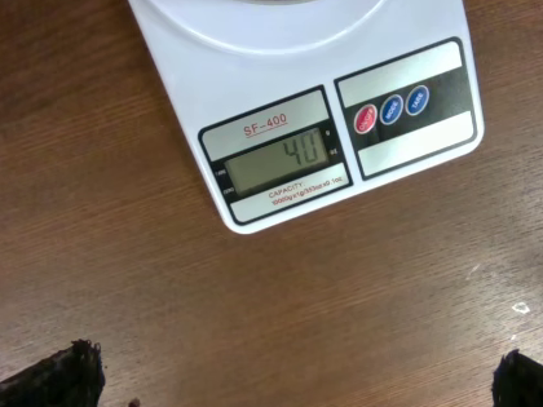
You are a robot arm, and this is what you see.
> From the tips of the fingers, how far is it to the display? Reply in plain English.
The display is 14.5 cm away.
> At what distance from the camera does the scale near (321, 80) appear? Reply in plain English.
The scale sits about 21.0 cm away.
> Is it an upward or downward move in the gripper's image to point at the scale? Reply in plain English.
Go up.
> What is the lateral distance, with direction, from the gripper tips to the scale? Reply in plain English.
Should be 0.8 cm right.
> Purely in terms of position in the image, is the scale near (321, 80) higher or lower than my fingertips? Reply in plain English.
The scale near (321, 80) is higher in the image.
